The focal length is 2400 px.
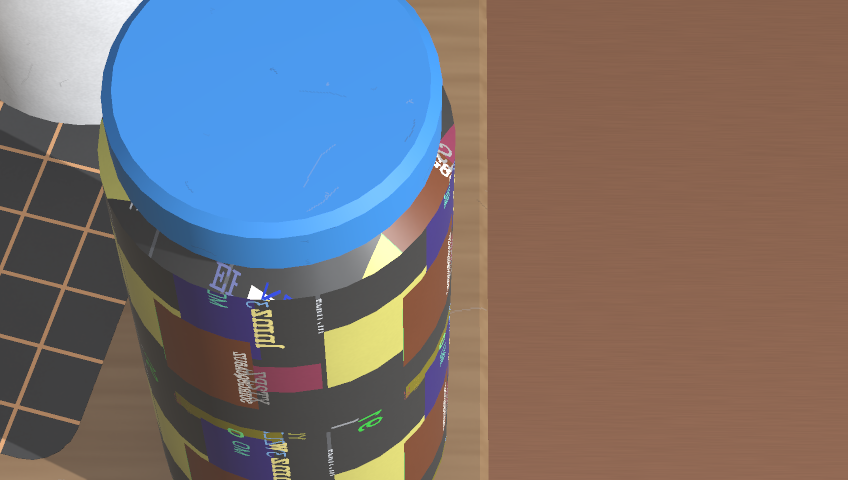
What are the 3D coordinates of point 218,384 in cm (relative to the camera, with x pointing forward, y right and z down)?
(45.7, -3.9, 2.8)

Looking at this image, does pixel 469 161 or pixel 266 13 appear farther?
pixel 469 161

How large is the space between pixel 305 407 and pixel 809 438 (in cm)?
94.8

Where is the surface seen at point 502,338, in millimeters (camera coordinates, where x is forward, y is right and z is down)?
(1402, 46, 58)

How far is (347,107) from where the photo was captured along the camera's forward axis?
16.33 inches

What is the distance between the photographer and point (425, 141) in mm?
413

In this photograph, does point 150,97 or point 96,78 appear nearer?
point 150,97

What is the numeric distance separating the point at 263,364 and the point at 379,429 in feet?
0.154

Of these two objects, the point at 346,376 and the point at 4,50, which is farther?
the point at 4,50

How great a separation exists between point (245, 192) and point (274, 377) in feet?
0.175

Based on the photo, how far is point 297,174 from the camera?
408mm

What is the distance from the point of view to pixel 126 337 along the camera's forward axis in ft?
1.850

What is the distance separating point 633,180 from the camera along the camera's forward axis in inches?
57.18

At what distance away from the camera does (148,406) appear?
1.822 ft

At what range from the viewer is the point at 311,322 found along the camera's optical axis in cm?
42.9

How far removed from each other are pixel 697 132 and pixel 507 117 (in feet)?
0.383

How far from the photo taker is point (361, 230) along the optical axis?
0.412m

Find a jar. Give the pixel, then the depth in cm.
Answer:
[285,233], 40.5 cm
